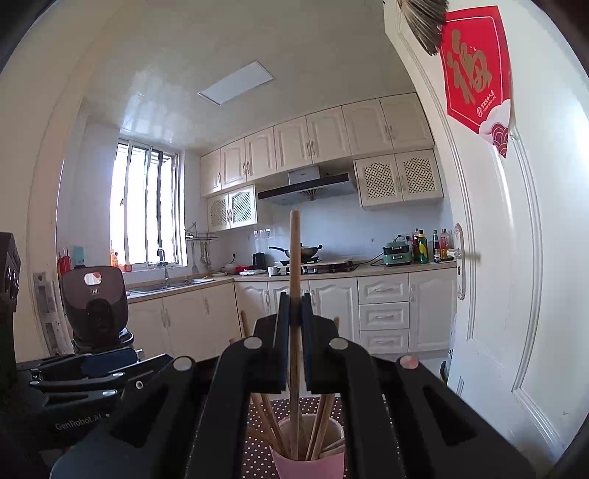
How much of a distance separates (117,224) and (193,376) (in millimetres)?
2238

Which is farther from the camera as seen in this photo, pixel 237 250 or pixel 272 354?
pixel 237 250

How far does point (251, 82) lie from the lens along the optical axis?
4.653 feet

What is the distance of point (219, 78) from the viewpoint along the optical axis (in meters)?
1.297

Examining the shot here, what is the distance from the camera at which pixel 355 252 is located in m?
2.115

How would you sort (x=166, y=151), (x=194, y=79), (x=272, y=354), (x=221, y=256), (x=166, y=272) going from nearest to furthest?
(x=272, y=354), (x=194, y=79), (x=166, y=272), (x=166, y=151), (x=221, y=256)

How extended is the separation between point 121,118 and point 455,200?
2.419m

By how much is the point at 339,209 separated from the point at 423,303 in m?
1.184

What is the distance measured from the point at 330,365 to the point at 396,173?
1947 millimetres

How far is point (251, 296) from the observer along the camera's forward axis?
6.686 ft

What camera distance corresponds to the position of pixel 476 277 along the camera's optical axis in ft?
1.592

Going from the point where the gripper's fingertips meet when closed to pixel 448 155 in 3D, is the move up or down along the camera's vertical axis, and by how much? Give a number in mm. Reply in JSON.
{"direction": "up", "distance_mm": 311}

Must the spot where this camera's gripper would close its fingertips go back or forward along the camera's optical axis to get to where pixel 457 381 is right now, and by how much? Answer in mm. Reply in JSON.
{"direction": "forward", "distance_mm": 382}

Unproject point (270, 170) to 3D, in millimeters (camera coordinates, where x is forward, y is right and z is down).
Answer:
(2104, -209, -701)

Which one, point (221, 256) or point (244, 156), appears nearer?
point (244, 156)

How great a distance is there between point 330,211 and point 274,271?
802 millimetres

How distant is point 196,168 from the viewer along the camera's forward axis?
2.484 m

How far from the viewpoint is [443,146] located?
568mm

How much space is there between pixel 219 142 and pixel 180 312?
6.091ft

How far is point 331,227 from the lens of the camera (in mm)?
2215

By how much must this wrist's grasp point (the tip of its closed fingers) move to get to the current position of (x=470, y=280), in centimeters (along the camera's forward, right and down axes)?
(37.7, 51.6, 7.0)

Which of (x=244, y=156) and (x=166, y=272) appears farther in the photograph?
(x=244, y=156)

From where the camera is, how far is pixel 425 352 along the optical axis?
138.2 centimetres

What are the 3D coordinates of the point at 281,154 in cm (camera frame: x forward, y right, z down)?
(204.8, -10.2, -83.9)

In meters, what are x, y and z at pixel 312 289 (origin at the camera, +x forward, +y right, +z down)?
(1.778, 0.162, 0.366)

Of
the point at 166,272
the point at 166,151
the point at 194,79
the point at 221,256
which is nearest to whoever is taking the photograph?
the point at 194,79

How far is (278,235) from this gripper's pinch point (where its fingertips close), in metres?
2.346
